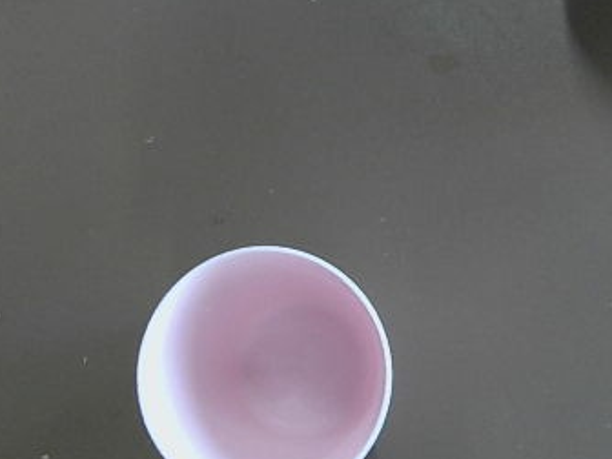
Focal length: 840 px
Estimate how far from the lens the spot at pixel (x=332, y=44) is. Tell me briefly.
Roughly 35.4 cm from the viewpoint.

In this picture, how far from the camera is the spot at pixel (x=454, y=445)? Answer in a sentence.
I'd say 32.5 cm.

Looking at this photo, what's the depth of the spot at pixel (x=4, y=257)? Tell me briefly.
Estimated at 36.1 cm.

what is distance of the spot at pixel (x=330, y=79) to the camera
Answer in a sentence.
The camera is 35.2 cm from the spot at pixel (x=330, y=79).

Give me the depth of the spot at pixel (x=583, y=430). Tell me briefly.
31.8 cm or so.

How far into the scene is the spot at pixel (x=48, y=161), counting from the camera? Tell me briefly.
Roughly 36.5 cm from the viewpoint.

how far away is the spot at pixel (x=255, y=434) from the camera in this shot
Tell me briefly.
Somewhere near 33.2 cm.

Q: distance between the spot at pixel (x=4, y=257) and the spot at pixel (x=255, y=434)? Tell me briefly.
Close to 12.9 cm.

